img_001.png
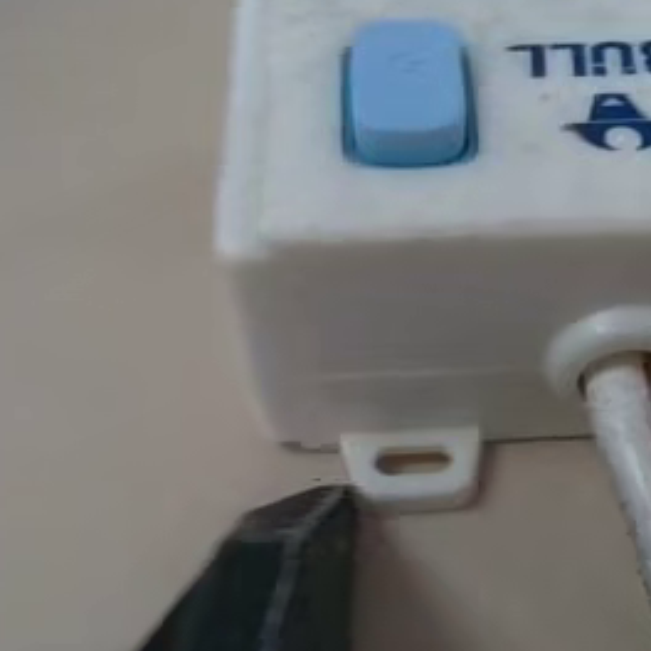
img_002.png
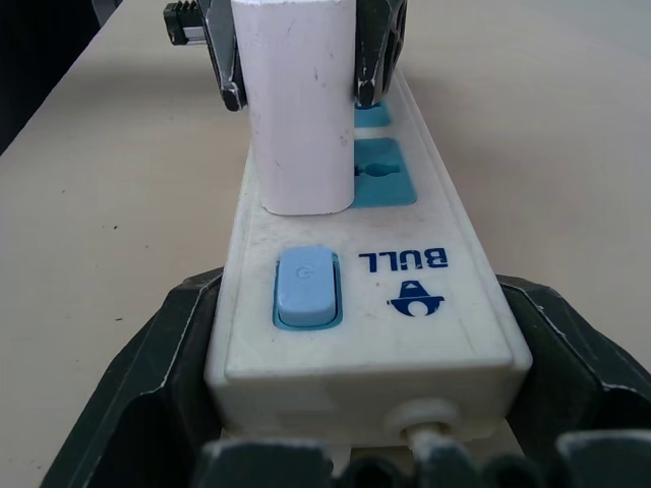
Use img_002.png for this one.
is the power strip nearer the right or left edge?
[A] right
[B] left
A
